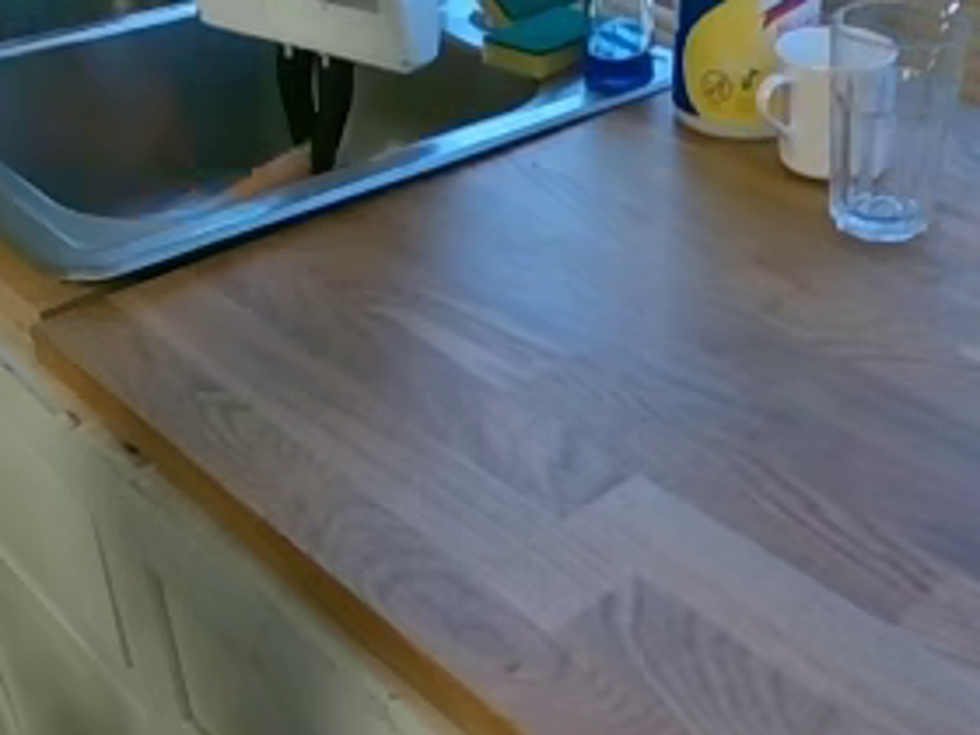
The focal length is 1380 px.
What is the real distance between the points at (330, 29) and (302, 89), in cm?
6.3
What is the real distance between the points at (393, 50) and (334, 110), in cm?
9.4
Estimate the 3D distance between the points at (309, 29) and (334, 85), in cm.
4.5
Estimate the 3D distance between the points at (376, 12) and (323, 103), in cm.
9.7
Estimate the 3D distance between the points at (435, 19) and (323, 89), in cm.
10.8
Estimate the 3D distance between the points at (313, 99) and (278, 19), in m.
0.063
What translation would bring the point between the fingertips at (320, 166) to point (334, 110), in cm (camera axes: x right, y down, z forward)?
1.8, -3.8, -3.1
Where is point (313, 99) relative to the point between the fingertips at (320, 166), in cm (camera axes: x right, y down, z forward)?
0.3, -4.5, -3.7
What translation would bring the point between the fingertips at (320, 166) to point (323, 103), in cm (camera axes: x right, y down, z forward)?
1.2, -4.2, -4.0
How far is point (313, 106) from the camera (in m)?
1.034
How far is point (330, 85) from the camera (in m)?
1.019
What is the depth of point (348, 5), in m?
0.974
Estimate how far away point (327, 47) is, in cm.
99.7
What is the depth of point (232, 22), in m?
1.031
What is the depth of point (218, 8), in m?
1.031
